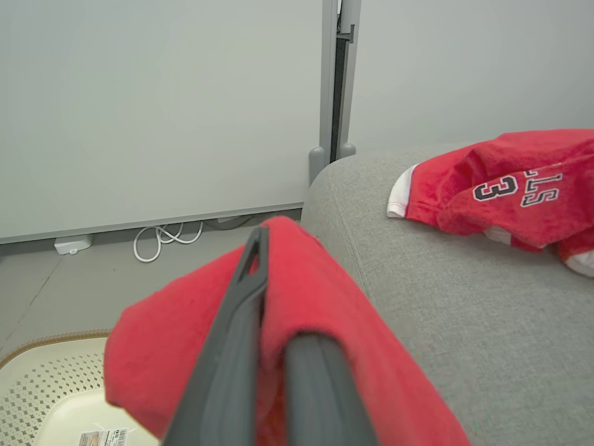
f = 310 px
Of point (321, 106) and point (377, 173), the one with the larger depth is point (321, 106).
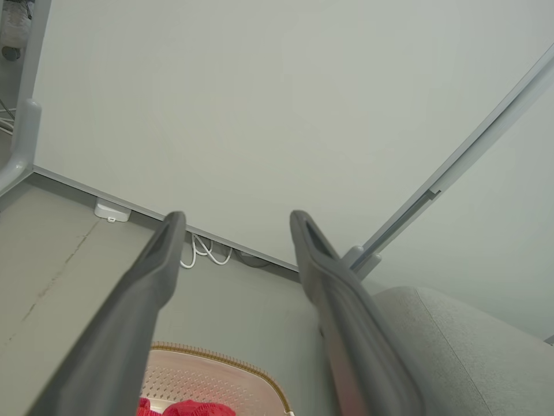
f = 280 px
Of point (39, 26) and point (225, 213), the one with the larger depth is point (225, 213).
